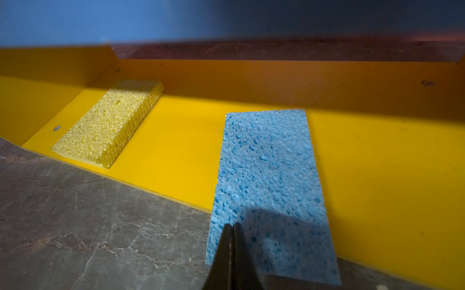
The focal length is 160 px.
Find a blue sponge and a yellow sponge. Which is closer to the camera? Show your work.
Blue sponge: pixel (269, 175), depth ≈ 12.1 cm
Yellow sponge: pixel (108, 122), depth ≈ 18.8 cm
Compare the depths: 12.1 < 18.8
Closer to the camera: blue sponge
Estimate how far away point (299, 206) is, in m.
0.106
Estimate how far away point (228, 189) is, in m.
0.121
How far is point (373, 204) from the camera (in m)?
0.112
